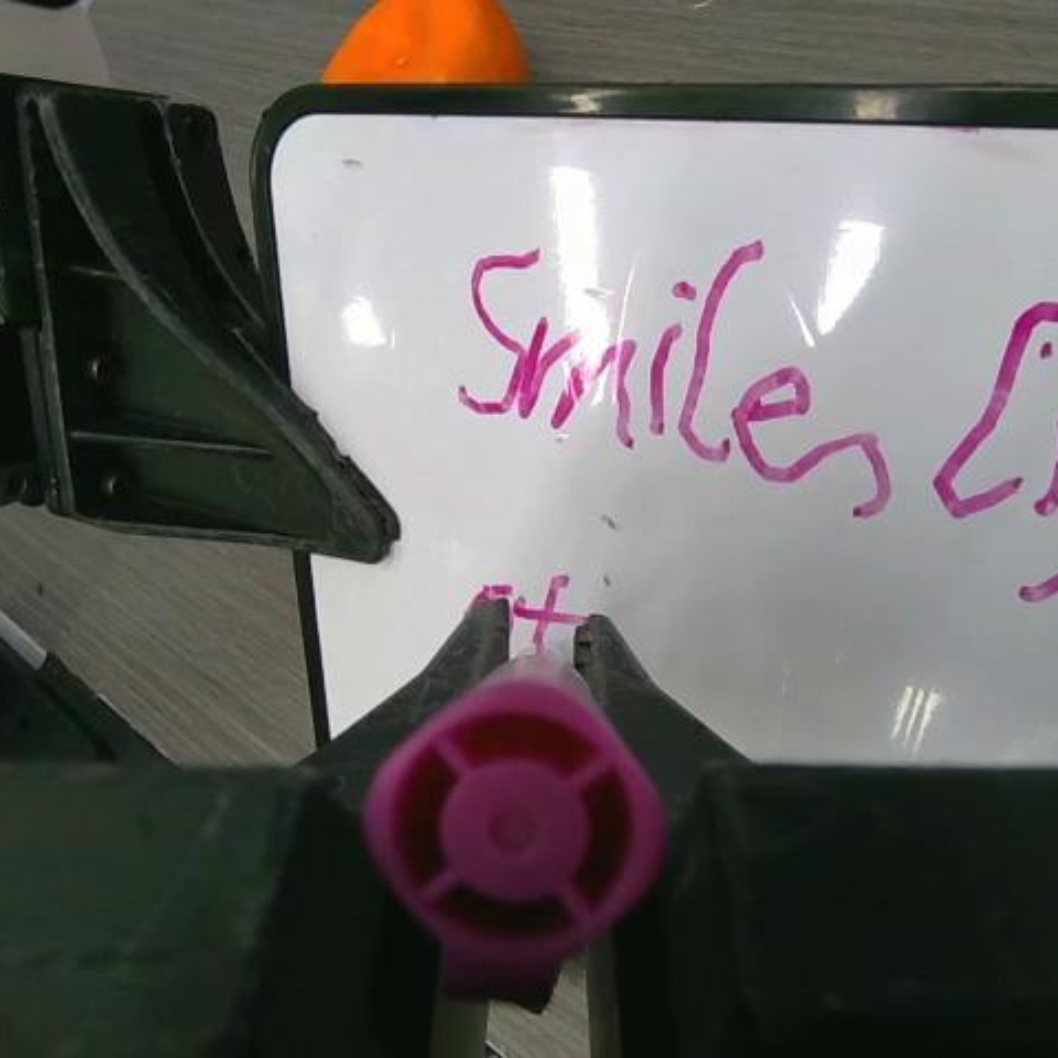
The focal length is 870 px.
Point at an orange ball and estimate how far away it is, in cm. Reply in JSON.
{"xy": [408, 42], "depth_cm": 32.2}
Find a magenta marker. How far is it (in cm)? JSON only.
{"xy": [512, 816], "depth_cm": 5.1}
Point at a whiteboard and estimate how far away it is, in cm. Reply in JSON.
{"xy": [873, 413], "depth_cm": 14.7}
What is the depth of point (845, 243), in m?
0.139
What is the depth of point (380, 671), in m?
0.229
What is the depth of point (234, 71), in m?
0.452
